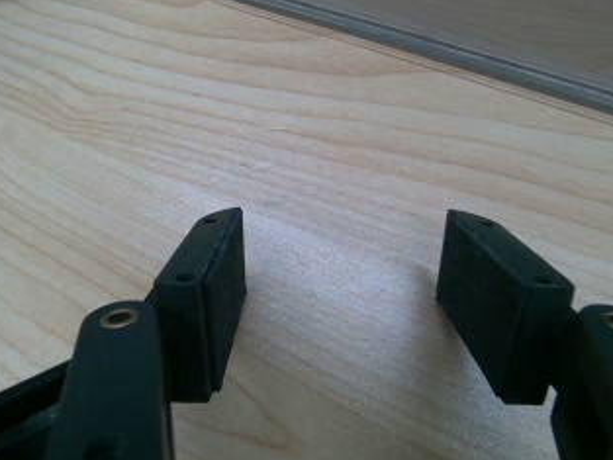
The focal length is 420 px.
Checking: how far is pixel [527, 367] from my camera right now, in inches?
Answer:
2.7 inches
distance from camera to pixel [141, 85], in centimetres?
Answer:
14.3 centimetres
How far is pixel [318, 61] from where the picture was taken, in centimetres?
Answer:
14.9 centimetres
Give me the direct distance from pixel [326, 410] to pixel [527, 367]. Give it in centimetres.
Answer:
4.4 centimetres
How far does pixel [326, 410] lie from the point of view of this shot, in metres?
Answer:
0.093 metres
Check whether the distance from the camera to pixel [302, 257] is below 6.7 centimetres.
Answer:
No
